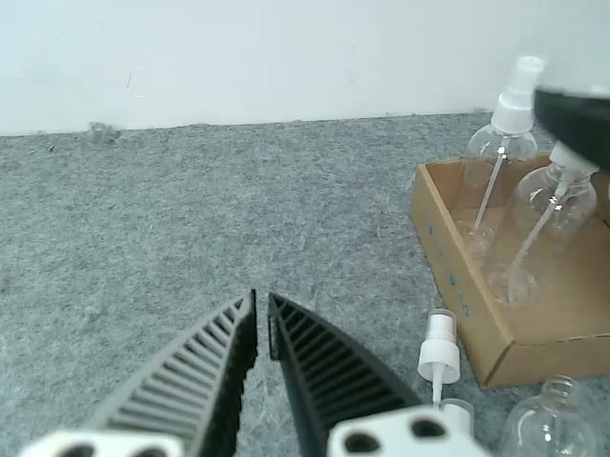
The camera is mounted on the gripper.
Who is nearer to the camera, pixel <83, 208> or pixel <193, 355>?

Pixel <193, 355>.

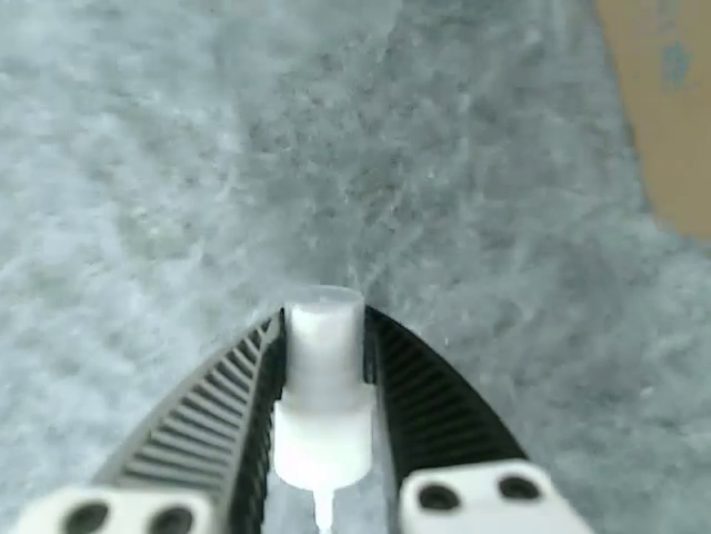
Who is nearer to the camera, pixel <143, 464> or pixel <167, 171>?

Pixel <143, 464>.

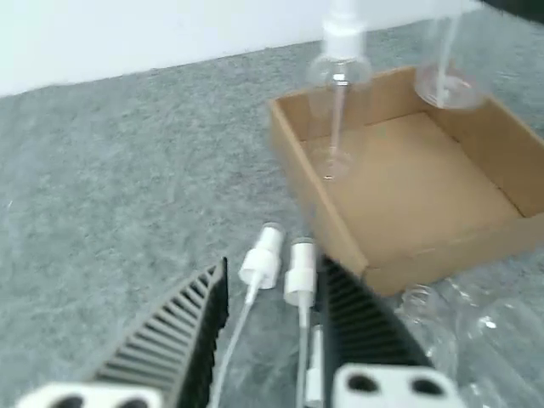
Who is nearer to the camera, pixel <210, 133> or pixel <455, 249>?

Pixel <455, 249>.

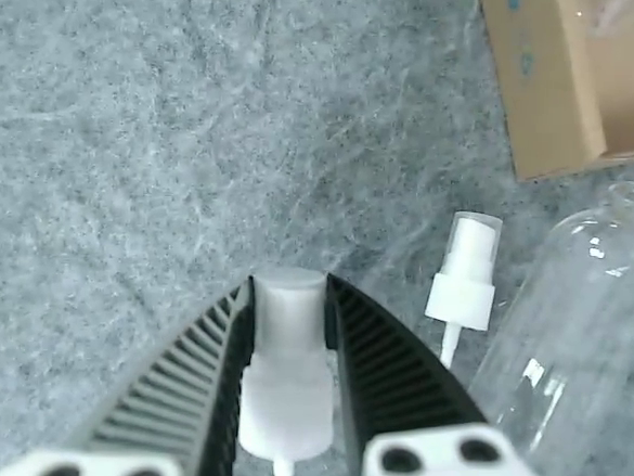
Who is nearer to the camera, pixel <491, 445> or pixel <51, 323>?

Pixel <491, 445>.

